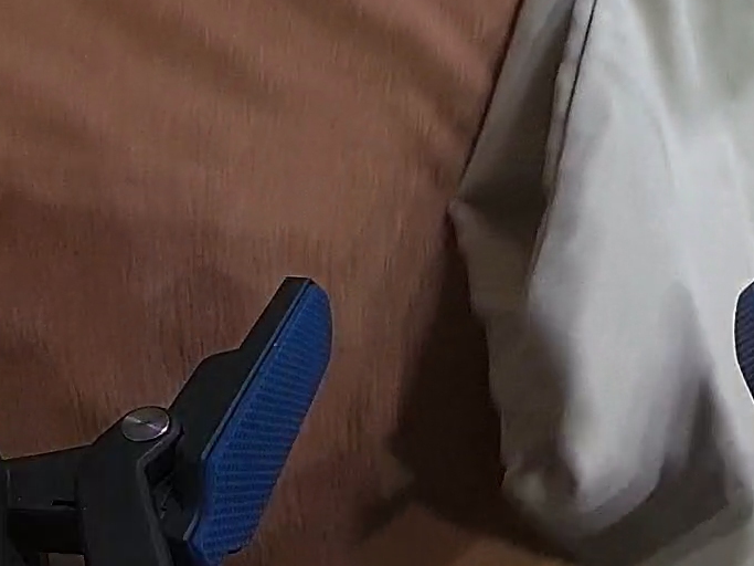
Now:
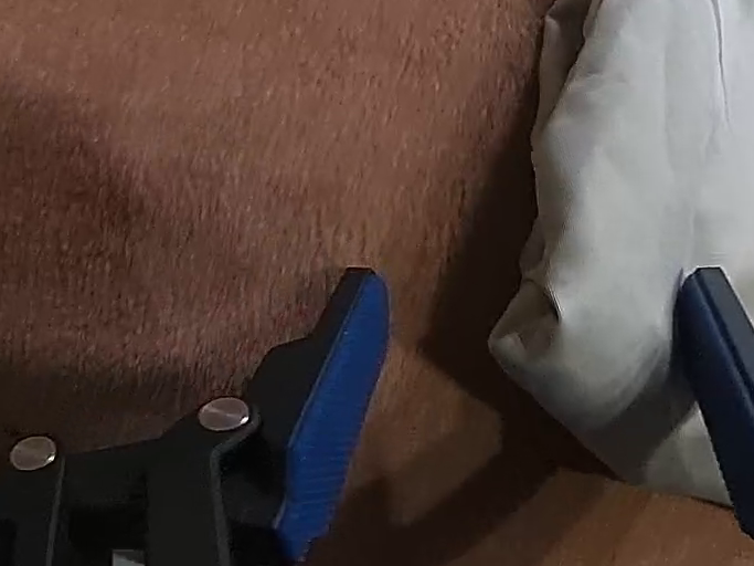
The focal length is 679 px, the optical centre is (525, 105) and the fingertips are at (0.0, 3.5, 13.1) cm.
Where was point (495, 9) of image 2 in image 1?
[401, 206]
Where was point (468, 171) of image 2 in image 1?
[387, 382]
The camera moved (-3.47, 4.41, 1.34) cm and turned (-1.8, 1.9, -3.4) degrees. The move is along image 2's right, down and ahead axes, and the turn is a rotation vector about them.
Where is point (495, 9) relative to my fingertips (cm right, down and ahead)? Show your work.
Match in image 1: (401, 206)
Lens distortion: small
Corrected for the turn = (401, 206) rotated by (1.8, -1.9, 3.4) degrees = (373, 177)
Parallax in y = 177 - 9 = 168 px
Pixels from centre = 177 - 105 = 72 px
Depth = (focal length × move down - pixels from centre × move ahead) / parallax = (679 × 4.41 - 72 × 1.34) / 168 = (2994.39 - 96.48) / 168 = 2897.91 / 168 = 17.2 cm
Right of the camera = (x - centre x) × depth / focal length = (495 - 525) × 17.2 / 679 = -0.8 cm
Down from the camera = (y - centre y) × depth / focal length = (9 - 105) × 17.2 / 679 = -2.4 cm
From the fingertips = (right, down, depth) - fingertips = (-0.8, -2.4, 17.2) - (0.0, 3.5, 13.1) = (-0.8, -5.9, 4.1) cm
Would closing now pinch that exact spot? no
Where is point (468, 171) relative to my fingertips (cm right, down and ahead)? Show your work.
Match in image 1: (387, 382)
Lens distortion: too large to triangulate
Estimated depth ≈ 14.7 cm
Right of the camera = (x - centre x) × depth / focal length = (468 - 525) × 14.7 / 679 = -1.2 cm
Down from the camera = (y - centre y) × depth / focal length = (171 - 105) × 14.7 / 679 = 1.4 cm
From the fingertips = (right, down, depth) - fingertips = (-1.2, 1.4, 14.7) - (0.0, 3.5, 13.1) = (-1.2, -2.1, 1.6) cm
Would closing now pinch that exact spot? no
